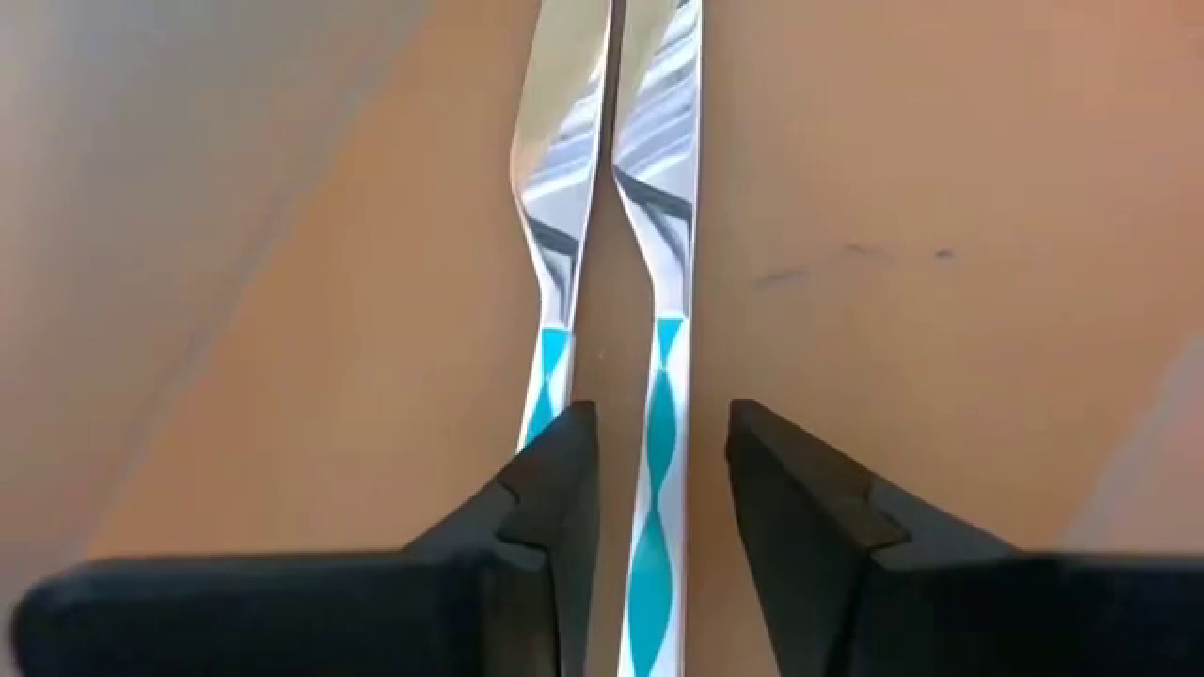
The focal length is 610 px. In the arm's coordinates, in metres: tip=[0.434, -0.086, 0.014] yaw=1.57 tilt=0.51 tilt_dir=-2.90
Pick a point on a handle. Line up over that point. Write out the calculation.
Handle: at (653, 604)
Going straight down, the gripper lands at: (658, 437)
Error right in the picture ≈ -0.001 m
Error up in the picture ≈ -0.030 m
Picture right, in the arm's axes = (cos(yaw), sin(yaw)) = (cos(1.57), sin(1.57)) = (0.001, 1.000)
Picture up, in the arm's axes = (-sin(yaw), cos(yaw)) = (-1.000, 0.001)
Move = error right × picture right + error up × picture up = -0.001 × (0.001, 1.000) + (-0.030) × (-1.000, 0.001) = (0.030, -0.001) m
Target = tip + move = (0.434, -0.086) + (0.030, -0.001) = (0.464, -0.087) m
Length of the move = √(0.030² + (-0.001)²) = 0.030 m
Lined up to begin with (within 0.02 m)? 0.030 ≥ 0.02, so no
